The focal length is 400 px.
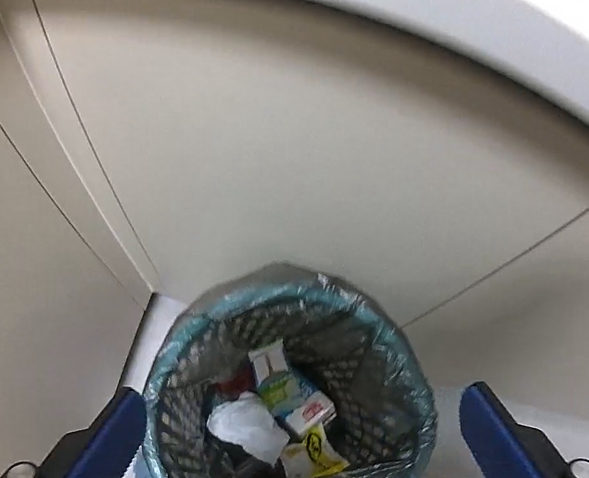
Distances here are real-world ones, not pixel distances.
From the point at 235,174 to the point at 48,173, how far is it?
19.8 cm

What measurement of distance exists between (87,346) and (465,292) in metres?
0.525

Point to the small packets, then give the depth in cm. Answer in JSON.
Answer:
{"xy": [297, 410], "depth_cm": 51.1}

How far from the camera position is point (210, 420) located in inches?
19.79

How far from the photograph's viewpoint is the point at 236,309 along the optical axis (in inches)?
14.55

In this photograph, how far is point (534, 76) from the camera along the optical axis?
0.141 meters

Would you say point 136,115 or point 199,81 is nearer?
point 199,81

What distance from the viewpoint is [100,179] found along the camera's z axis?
1.281ft

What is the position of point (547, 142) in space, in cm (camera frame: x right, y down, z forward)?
(14.2, -5.9, 18.9)

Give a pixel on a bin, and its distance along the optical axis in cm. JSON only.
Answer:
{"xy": [418, 377], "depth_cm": 36.4}

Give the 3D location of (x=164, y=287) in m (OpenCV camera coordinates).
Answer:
(-0.244, 0.088, 0.717)

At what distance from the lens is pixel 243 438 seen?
492 mm

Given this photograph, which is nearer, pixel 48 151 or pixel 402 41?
pixel 402 41

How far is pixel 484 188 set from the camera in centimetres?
24.3

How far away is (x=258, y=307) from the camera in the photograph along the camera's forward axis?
38.1cm

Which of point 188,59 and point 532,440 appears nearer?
point 532,440

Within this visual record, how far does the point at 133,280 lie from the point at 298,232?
418mm

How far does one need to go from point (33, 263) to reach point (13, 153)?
12.8cm

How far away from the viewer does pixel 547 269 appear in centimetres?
29.2
